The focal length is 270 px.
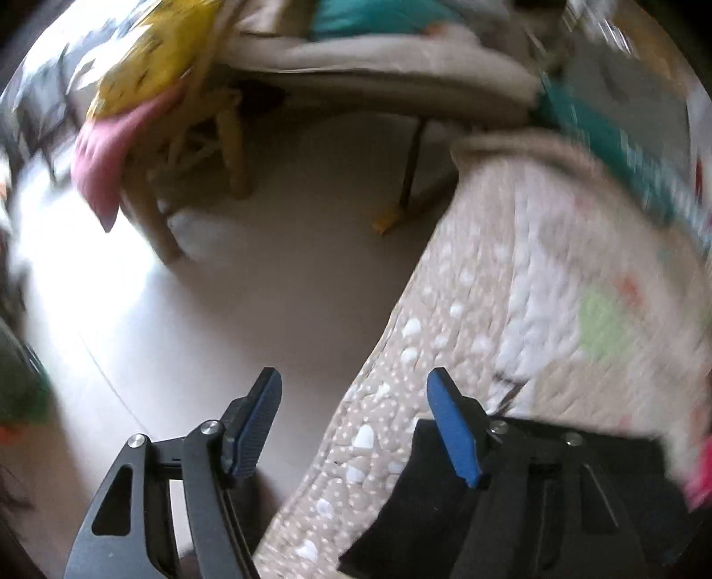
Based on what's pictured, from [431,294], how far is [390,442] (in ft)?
0.41

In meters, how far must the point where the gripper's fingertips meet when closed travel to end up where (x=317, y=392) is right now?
0.36

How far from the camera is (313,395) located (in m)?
0.46

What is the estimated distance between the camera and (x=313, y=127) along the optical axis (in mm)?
829

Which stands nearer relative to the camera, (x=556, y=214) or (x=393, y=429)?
(x=393, y=429)

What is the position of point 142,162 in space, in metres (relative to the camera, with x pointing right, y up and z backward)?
(-0.377, 0.243, -0.332)

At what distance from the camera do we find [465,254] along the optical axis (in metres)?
0.23

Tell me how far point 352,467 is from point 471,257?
194mm

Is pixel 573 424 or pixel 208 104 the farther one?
pixel 208 104

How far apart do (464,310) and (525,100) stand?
34.6cm

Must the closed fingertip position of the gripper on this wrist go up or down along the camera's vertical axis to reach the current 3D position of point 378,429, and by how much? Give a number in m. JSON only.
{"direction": "down", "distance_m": 0.052}

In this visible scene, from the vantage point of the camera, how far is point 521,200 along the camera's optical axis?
9.55 inches

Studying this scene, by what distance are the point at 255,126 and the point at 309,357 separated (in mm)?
853

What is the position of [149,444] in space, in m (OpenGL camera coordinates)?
(-0.065, -0.046, -0.059)

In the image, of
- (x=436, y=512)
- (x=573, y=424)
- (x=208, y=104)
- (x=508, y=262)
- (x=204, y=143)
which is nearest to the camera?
(x=436, y=512)

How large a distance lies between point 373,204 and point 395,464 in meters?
0.61

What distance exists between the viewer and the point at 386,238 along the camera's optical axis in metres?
0.61

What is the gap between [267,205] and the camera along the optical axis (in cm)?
64.2

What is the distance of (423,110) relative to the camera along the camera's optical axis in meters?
0.32

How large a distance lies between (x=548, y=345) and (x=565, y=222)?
157 millimetres

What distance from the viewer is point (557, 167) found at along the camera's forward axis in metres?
0.28

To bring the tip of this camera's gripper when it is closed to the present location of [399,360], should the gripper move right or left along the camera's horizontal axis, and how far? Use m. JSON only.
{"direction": "right", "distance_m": 0.034}

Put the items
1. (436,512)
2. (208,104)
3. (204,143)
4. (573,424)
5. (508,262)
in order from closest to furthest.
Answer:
(436,512)
(573,424)
(508,262)
(208,104)
(204,143)

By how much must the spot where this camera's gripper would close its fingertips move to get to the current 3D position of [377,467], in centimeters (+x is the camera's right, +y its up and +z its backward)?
(1.5, -7.3, -2.0)

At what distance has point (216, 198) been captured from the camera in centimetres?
64.7

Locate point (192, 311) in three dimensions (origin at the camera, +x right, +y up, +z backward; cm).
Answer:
(-34.3, -2.6, -50.6)
